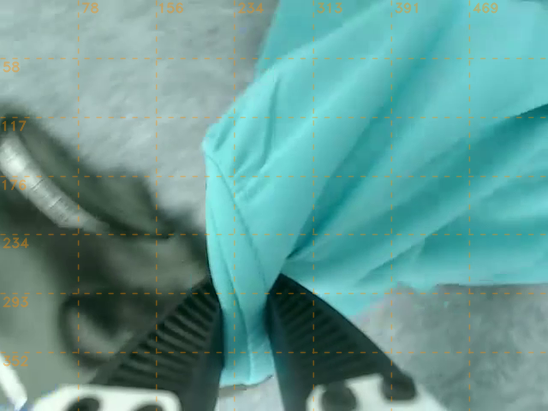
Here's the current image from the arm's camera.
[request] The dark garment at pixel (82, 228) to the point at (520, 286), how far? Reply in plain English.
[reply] Around 24.9 cm.
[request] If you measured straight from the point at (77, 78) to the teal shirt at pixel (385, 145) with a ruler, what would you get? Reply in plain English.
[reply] Approximately 18.0 cm.
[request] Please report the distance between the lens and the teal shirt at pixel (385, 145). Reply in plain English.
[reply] 13.7 cm, roughly.
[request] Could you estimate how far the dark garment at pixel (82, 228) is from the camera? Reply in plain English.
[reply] 20.6 cm from the camera.
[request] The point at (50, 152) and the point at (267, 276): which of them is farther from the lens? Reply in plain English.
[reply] That's the point at (50, 152).
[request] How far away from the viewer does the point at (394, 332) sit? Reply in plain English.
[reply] The depth is 23.9 cm.
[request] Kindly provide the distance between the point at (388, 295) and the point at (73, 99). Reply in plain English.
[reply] Around 21.8 cm.
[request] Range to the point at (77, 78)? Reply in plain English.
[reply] I'd say 22.0 cm.
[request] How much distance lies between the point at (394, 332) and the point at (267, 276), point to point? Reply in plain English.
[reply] They're about 14.8 cm apart.
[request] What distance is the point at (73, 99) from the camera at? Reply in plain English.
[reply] Maybe 22.4 cm.
